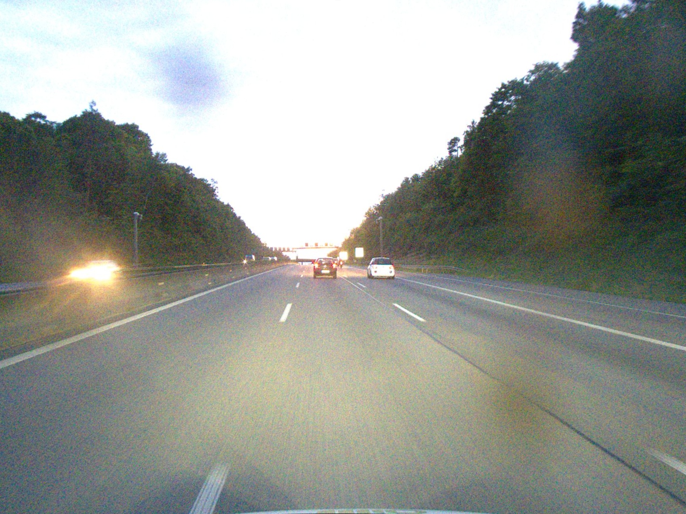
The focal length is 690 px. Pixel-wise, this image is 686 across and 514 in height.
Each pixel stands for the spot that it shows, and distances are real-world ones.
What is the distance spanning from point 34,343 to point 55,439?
22.1ft

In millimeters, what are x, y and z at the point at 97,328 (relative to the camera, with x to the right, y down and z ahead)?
(-5130, 1416, 14387)

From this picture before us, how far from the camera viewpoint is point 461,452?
543 cm

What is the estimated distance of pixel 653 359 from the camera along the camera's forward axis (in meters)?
10.6

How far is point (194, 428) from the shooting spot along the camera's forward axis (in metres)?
6.08

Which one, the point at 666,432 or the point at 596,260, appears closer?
the point at 666,432

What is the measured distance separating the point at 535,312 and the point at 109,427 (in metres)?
15.1

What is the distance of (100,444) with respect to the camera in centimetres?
558

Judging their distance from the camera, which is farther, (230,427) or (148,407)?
(148,407)

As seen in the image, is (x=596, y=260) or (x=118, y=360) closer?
(x=118, y=360)

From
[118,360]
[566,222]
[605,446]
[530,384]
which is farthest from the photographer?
[566,222]

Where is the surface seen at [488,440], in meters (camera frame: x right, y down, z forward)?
(1.23, 1.47, 5.83)

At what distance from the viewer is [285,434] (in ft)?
19.4

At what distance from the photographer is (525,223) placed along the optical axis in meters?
66.9

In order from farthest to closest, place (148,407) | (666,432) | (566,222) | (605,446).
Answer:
(566,222)
(148,407)
(666,432)
(605,446)

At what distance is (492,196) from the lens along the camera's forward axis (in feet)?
260

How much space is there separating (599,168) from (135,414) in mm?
50938

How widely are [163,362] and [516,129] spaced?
227 ft

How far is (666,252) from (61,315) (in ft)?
88.1

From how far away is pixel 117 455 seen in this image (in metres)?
5.31

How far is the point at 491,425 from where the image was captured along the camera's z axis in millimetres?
6323

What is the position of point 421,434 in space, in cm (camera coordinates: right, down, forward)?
(68, 147, 602)

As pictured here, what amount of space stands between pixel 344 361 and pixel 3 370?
462 cm
